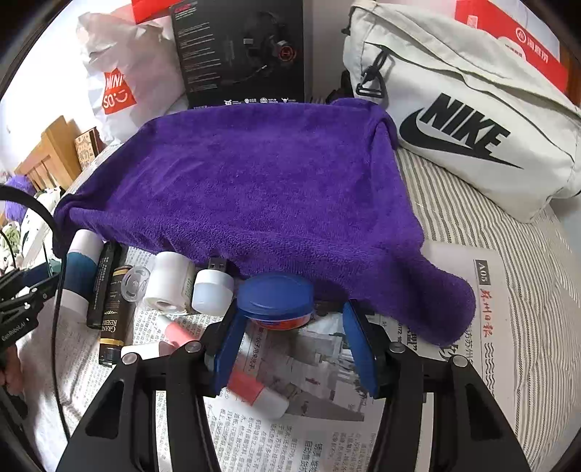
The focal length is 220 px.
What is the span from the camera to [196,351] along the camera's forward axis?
7.2 centimetres

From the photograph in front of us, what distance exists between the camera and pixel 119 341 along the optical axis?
0.103 metres

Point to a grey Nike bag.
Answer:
(472, 120)

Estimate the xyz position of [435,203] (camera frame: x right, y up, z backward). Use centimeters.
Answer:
(13.3, 4.1, -17.8)

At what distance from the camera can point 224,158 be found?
8.51 inches

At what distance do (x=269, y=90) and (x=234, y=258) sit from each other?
11.67 inches

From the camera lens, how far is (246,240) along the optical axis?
0.110 metres

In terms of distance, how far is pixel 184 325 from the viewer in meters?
0.121

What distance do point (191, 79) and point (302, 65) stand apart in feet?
0.622

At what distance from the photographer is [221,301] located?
113mm

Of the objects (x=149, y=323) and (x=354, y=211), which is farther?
(x=354, y=211)

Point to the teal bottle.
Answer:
(78, 269)

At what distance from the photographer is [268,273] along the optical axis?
0.357ft

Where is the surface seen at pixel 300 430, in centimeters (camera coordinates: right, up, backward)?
(0.3, -9.3, -8.6)

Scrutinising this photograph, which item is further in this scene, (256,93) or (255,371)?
(256,93)

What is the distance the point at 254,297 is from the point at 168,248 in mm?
79

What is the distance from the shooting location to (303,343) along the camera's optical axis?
115mm

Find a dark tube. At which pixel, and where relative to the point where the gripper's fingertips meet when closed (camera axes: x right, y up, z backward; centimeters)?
(114,320), offset (-12.5, -1.4, 2.0)

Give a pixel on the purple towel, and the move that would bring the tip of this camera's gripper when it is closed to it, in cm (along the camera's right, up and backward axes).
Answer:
(253, 182), offset (-3.8, 9.3, -5.9)

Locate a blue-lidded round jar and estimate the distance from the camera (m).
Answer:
(276, 299), 0.095 m

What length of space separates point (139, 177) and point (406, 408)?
0.306 m

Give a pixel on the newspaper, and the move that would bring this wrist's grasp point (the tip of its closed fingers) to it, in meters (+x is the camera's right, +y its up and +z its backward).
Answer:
(327, 435), offset (0.015, -0.059, 0.046)

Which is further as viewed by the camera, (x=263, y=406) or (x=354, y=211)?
(x=354, y=211)
